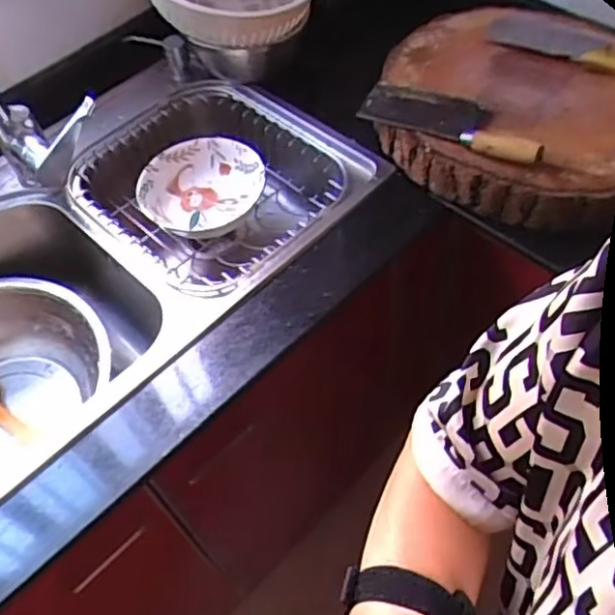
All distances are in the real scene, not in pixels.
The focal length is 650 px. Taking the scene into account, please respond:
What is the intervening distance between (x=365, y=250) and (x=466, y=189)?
0.141 metres

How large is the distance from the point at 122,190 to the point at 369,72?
1.530 feet

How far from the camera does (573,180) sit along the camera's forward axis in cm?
74.2

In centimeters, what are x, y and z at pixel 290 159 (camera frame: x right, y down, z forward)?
(-2.5, -21.5, 94.3)

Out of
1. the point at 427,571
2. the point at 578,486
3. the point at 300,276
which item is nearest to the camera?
the point at 578,486

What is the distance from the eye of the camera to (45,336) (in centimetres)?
98.1

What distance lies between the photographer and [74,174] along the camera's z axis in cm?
91.6

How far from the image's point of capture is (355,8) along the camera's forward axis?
998 millimetres

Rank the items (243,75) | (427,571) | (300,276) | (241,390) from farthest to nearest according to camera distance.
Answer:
(243,75)
(300,276)
(241,390)
(427,571)

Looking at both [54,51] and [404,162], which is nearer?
[404,162]

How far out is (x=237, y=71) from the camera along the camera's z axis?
962mm

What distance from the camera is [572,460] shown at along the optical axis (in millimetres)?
311

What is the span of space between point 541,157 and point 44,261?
722mm

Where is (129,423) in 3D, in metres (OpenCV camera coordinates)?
(-0.185, 0.120, 0.675)

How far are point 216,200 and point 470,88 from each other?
0.384 meters

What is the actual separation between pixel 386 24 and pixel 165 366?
0.692 metres

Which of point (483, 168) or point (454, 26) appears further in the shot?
point (454, 26)

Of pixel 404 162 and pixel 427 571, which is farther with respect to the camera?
pixel 404 162

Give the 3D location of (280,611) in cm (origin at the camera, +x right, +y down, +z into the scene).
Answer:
(-5.4, 62.2, 133.1)

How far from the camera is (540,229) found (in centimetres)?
76.9

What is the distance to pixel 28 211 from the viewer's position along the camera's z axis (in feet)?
3.062

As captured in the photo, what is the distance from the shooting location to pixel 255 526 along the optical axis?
126.0cm

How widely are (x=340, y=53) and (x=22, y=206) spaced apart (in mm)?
539
